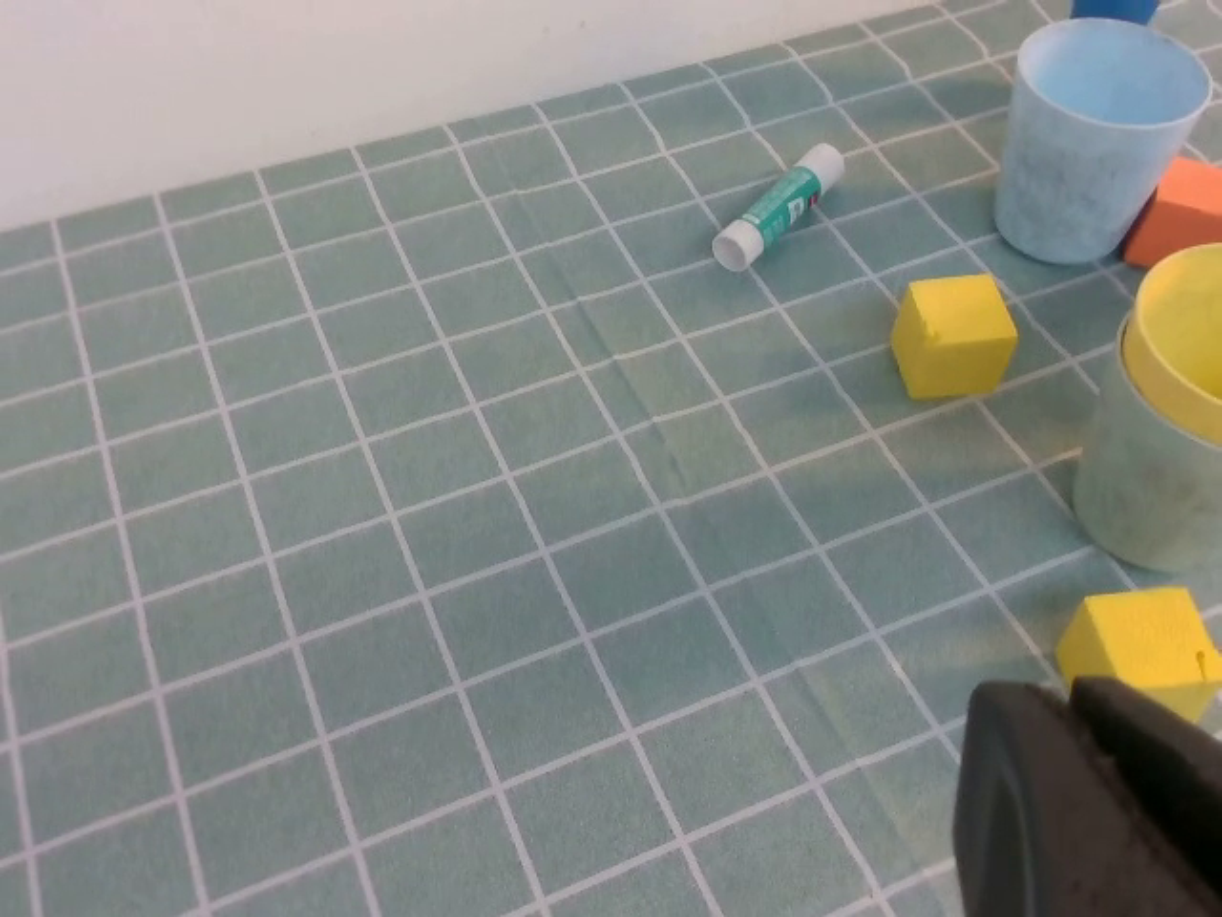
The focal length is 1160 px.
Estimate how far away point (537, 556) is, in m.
0.436
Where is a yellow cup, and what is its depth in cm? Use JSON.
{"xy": [1173, 339], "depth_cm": 40.4}
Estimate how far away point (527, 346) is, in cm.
50.2
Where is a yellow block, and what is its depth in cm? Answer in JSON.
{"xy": [951, 335], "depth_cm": 45.4}
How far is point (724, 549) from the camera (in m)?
0.437
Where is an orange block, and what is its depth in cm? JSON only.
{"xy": [1180, 218], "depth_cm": 50.4}
